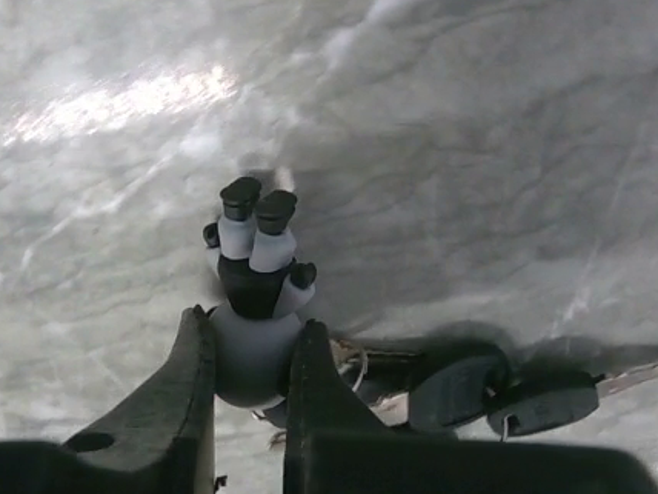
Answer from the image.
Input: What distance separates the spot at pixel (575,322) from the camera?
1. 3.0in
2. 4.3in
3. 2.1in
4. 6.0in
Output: 4. 6.0in
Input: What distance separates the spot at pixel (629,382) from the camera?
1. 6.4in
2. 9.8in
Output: 1. 6.4in
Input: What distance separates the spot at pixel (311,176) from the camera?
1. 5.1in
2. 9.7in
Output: 1. 5.1in
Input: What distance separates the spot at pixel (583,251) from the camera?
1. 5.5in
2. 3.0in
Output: 1. 5.5in
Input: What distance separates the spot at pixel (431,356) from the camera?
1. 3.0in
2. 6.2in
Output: 2. 6.2in
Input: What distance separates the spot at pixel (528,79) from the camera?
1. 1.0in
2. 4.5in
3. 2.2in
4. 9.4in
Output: 2. 4.5in
